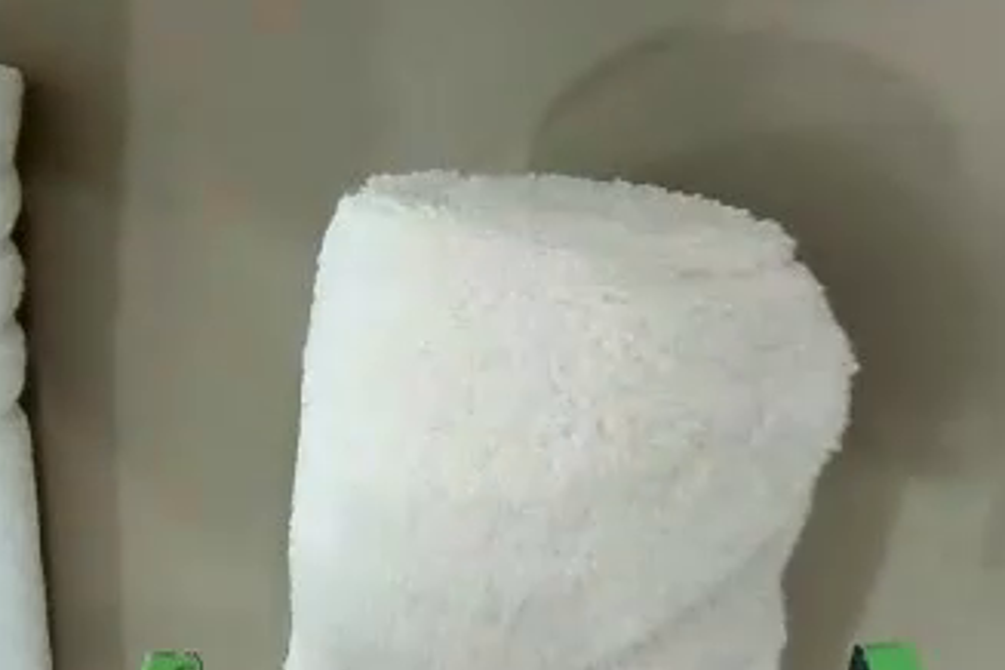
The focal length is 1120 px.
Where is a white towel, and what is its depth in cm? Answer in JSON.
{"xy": [579, 385], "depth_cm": 12.2}
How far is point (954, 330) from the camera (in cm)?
17.2
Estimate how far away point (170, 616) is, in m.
0.26
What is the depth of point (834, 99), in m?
0.17
